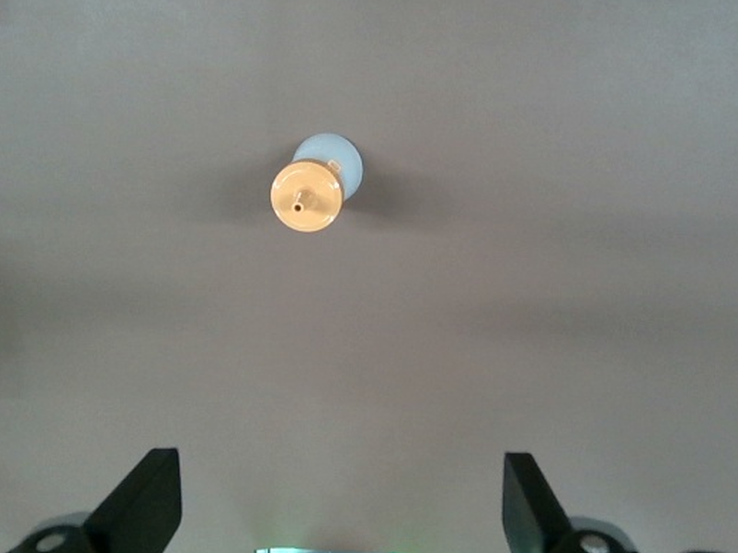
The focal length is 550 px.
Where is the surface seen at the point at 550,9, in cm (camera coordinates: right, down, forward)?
(17.1, -25.2, 50.6)

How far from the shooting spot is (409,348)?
0.621 m

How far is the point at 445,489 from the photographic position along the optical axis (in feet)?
2.236

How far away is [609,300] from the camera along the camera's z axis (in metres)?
0.596

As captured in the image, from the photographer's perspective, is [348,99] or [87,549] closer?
[87,549]

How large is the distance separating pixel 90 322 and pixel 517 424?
50.3cm

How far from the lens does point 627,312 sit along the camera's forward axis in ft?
1.968

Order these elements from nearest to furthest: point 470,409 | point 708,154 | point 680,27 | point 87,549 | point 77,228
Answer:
point 87,549 < point 680,27 < point 708,154 < point 77,228 < point 470,409

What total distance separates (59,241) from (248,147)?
0.763ft

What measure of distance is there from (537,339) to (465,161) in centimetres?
21.7

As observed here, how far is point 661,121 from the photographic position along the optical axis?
0.535 m

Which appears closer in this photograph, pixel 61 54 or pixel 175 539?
pixel 61 54

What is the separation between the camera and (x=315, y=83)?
0.533 meters

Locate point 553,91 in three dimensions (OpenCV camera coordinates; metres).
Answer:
(0.181, -0.181, 0.529)

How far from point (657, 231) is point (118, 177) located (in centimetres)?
56.4

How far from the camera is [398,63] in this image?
0.525 metres

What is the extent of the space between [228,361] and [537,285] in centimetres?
35.5

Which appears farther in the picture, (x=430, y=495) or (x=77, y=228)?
(x=430, y=495)

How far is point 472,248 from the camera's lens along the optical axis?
0.582m

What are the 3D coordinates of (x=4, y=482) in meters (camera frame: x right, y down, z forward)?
(-0.450, 0.255, 0.694)

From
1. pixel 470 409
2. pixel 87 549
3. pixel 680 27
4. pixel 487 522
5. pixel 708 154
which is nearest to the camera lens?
pixel 87 549

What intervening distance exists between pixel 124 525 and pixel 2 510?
75.7 cm

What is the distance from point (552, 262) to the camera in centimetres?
58.5
